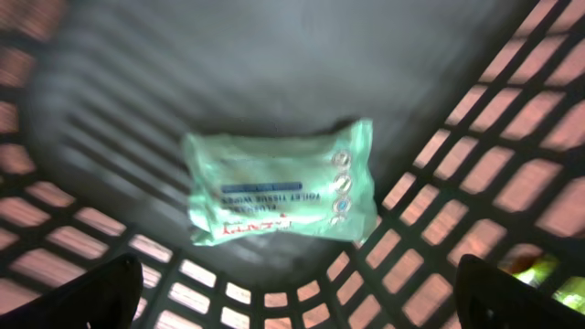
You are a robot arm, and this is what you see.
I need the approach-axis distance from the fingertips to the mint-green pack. Approximately 3.7 inches
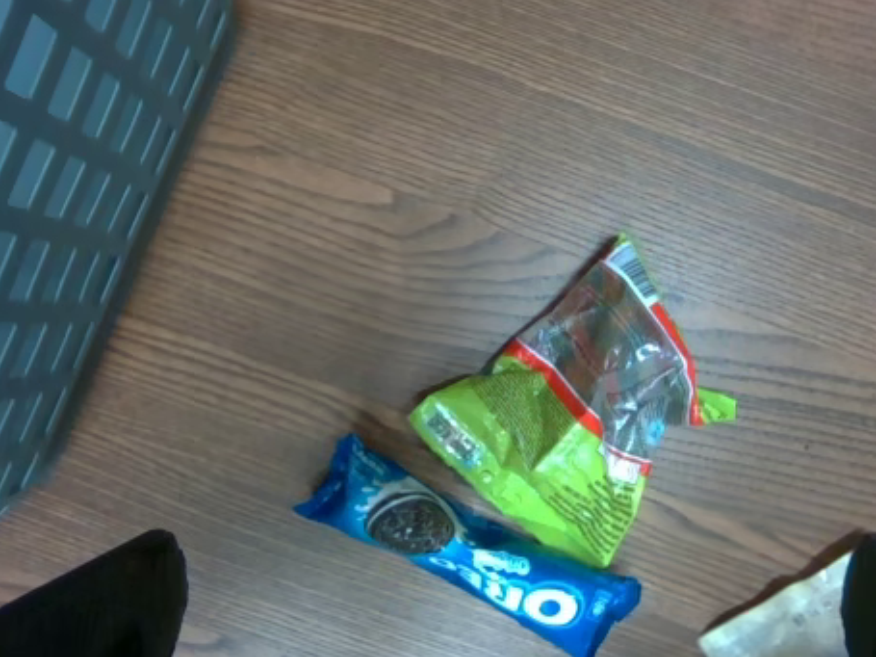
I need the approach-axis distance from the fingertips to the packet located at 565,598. Approximately 6.9 inches
